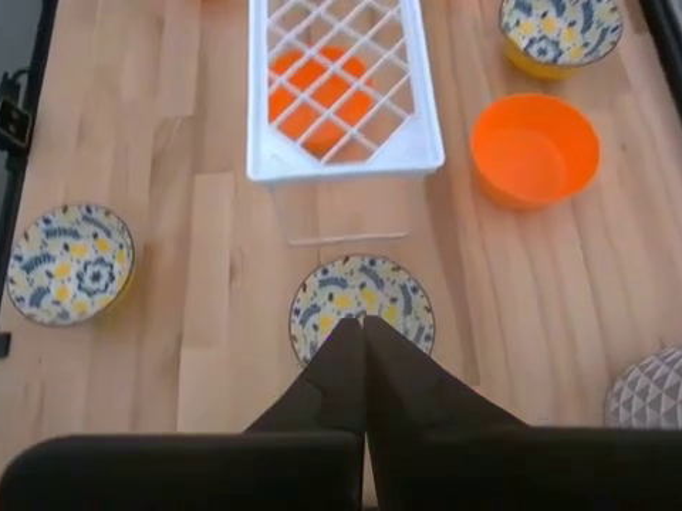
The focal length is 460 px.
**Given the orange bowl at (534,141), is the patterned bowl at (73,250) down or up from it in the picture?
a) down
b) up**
a

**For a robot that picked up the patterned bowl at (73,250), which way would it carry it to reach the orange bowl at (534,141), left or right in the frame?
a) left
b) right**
b

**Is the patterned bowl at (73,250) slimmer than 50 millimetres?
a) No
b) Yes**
a

